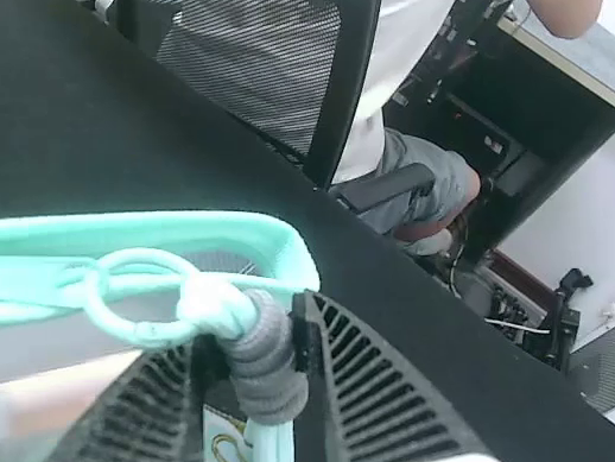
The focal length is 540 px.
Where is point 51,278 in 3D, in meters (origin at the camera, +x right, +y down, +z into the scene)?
(-0.057, 0.011, 0.121)

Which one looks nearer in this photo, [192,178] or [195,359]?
[195,359]

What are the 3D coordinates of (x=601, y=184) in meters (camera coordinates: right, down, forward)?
(0.738, -0.116, 1.364)

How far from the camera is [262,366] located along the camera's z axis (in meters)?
0.125

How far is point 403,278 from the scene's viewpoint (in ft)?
1.556

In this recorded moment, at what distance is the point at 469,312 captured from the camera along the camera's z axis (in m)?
0.477

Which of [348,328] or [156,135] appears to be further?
[156,135]

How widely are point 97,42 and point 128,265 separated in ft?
1.561

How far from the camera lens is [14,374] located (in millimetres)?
290

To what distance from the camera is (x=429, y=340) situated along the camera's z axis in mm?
436

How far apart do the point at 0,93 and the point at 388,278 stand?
1.161 ft

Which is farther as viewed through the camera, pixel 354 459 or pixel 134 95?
pixel 134 95

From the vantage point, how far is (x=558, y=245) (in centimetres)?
147.4

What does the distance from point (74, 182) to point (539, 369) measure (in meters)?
0.409

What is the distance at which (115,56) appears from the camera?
533 mm

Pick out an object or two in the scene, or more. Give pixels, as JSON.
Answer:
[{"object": "zipper cord", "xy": [251, 361]}]

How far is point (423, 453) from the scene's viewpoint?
0.290ft

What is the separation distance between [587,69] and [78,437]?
1.298 metres
